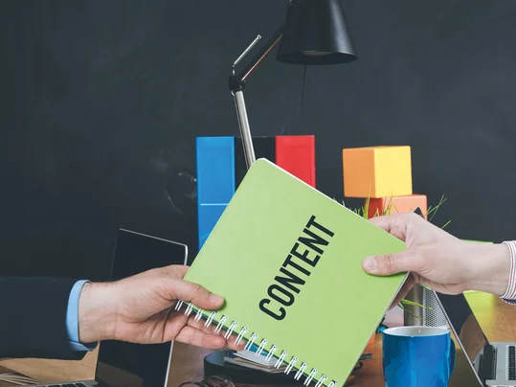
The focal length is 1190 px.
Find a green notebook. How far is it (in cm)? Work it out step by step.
Pixel: (296, 276)
Endpoints: (238, 188), (353, 366)
Size in pixels = √((353 − 238)² + (366 − 188)²) = 212 px
Physical size ≈ 22.7 cm
Depth = focal length × physical size / size in pixels = 1190 × 22.7 / 212 = 127.4 cm
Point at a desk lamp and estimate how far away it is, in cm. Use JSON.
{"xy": [296, 46], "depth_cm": 195.4}
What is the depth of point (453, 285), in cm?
146.4
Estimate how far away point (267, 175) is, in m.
1.28
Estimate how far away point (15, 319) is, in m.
1.41
